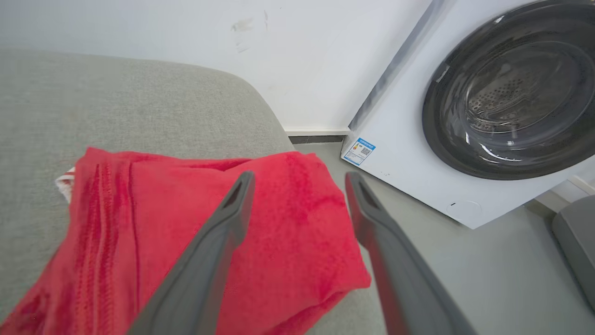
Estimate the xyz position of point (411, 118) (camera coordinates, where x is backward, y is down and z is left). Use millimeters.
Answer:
(-673, -141, -342)

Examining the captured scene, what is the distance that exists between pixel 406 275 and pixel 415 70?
26.36 inches

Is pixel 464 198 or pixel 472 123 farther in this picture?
pixel 464 198

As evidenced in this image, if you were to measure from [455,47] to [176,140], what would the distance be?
0.63m

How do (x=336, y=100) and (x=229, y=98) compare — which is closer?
(x=229, y=98)

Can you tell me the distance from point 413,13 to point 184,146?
2.145 feet

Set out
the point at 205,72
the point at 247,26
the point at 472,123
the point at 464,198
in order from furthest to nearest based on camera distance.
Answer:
the point at 464,198, the point at 472,123, the point at 247,26, the point at 205,72

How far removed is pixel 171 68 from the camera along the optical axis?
1.049 feet

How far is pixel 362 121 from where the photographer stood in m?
0.75

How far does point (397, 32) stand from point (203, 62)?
0.50 meters

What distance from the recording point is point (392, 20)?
57.0cm

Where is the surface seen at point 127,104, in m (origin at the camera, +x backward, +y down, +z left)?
(-0.233, -0.064, 0.177)

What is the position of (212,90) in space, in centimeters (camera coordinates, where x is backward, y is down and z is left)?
(-32.0, -10.7, 11.8)

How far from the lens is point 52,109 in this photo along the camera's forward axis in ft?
0.63

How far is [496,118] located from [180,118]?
0.74 metres

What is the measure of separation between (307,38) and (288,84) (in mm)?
124

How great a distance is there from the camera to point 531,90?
1.703 feet

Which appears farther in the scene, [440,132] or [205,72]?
[440,132]

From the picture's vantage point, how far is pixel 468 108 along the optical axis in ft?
1.93

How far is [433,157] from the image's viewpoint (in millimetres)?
725

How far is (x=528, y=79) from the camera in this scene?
507mm

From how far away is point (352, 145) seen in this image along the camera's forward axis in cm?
79.7

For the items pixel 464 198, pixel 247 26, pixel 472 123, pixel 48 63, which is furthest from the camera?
pixel 464 198
